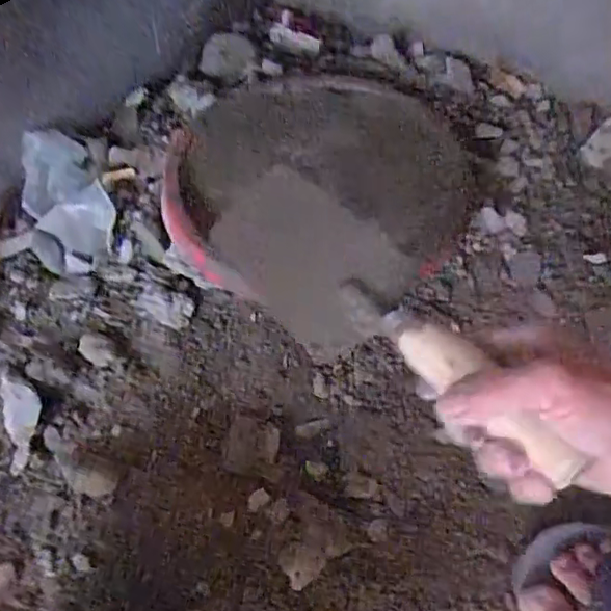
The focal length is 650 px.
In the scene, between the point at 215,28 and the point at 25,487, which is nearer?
the point at 25,487

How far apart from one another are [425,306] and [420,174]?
0.145 metres

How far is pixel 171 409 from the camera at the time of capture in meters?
0.583

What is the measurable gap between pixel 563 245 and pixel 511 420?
1.228 ft

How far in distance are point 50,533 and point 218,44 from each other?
568mm

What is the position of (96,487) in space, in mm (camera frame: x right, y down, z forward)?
(-180, 157, 557)

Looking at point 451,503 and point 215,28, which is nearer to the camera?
point 451,503

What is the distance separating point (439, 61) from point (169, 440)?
50.7 cm

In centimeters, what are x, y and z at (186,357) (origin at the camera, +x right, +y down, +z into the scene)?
(-11.1, 4.9, 60.6)

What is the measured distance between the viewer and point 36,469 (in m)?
0.569

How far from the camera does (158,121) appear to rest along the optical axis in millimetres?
734

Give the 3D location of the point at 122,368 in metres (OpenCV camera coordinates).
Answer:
(-0.172, 0.059, 0.606)

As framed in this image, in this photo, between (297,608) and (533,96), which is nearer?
(297,608)

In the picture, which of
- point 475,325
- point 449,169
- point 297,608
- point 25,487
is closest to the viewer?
point 297,608

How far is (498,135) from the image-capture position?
2.321 ft

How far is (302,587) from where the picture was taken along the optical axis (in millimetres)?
512

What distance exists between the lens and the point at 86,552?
1.761 ft

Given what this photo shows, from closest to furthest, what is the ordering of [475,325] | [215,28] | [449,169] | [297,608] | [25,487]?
1. [297,608]
2. [25,487]
3. [475,325]
4. [449,169]
5. [215,28]

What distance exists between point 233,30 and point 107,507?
0.554 meters

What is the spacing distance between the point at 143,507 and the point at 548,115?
1.895 feet

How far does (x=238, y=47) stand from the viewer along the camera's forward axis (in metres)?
0.769

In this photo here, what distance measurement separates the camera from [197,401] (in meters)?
0.584

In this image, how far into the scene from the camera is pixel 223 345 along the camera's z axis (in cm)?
60.8
